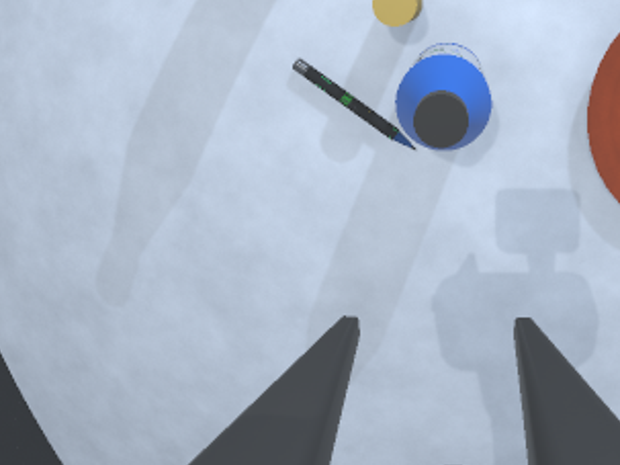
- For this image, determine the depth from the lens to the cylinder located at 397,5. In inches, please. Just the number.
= 13.5
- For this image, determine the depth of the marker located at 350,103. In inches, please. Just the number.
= 17.0
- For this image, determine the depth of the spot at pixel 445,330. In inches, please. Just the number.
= 20.2
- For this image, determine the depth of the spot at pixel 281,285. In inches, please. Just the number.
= 21.2
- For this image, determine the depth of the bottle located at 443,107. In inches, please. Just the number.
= 10.8
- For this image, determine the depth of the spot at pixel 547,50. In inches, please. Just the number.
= 15.0
